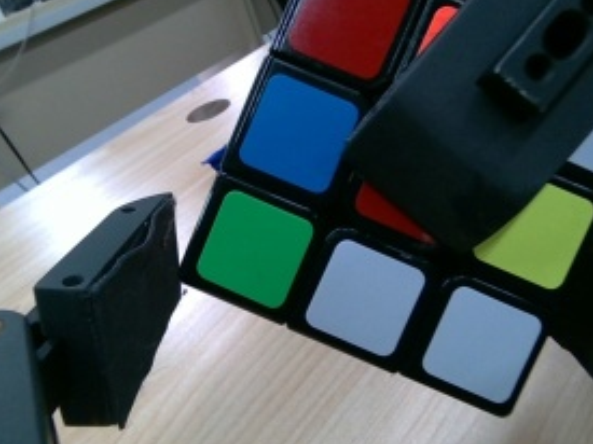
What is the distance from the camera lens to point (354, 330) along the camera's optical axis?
82 mm

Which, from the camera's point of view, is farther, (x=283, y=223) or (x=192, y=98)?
(x=192, y=98)

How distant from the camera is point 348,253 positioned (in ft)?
0.261

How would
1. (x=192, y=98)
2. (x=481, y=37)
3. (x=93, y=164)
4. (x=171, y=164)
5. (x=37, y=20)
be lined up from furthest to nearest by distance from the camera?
(x=37, y=20), (x=192, y=98), (x=93, y=164), (x=171, y=164), (x=481, y=37)

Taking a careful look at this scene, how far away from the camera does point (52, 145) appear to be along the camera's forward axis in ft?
4.832

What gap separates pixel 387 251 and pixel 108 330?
46mm

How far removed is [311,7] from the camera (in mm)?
76

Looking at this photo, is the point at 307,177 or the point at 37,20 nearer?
the point at 307,177

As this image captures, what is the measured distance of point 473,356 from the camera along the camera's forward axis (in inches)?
3.14

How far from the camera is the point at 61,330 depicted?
0.227 ft

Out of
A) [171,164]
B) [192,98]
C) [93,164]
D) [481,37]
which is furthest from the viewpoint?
[192,98]

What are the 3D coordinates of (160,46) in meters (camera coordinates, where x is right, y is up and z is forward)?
(-0.466, 0.605, 1.604)

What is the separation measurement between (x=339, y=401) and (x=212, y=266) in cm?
12.8

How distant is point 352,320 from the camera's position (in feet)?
0.267

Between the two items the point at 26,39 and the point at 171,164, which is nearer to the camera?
the point at 171,164

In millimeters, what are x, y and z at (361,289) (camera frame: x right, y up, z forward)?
(11, -12, 80)

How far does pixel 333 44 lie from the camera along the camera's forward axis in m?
0.077

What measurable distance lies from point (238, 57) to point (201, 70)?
176 millimetres

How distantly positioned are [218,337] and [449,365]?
172mm

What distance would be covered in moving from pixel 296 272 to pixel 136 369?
0.105ft

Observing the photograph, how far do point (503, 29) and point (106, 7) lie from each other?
5.435 feet

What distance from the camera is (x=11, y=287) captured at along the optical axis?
0.333 meters

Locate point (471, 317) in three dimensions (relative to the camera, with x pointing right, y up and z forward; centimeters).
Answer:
(3.0, -1.6, 7.9)
